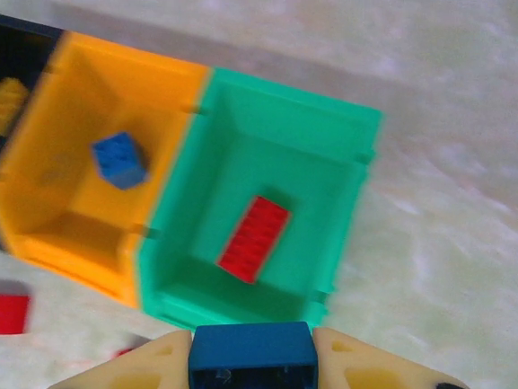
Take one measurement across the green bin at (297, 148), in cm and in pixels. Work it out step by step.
True span ≈ 11.8 cm
Edges: (167, 184), (345, 238)
Apparent span = sqrt((345 - 167)^2 + (238 - 184)^2) = 186 px
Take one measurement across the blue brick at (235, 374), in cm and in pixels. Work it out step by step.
True span ≈ 2.7 cm
Edges: (188, 374), (317, 374)
Apparent span = 317 - 188 = 129 px
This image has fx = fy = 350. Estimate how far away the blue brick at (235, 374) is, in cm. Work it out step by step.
Distance = focal length * true span / apparent span = 350 * 2.7 / 129 = 7.3 cm
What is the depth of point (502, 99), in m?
0.292
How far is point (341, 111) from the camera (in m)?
0.226
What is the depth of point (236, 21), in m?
0.342
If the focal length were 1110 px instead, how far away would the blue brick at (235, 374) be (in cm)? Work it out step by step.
Distance = focal length * true span / apparent span = 1110 * 2.7 / 129 = 23.2 cm
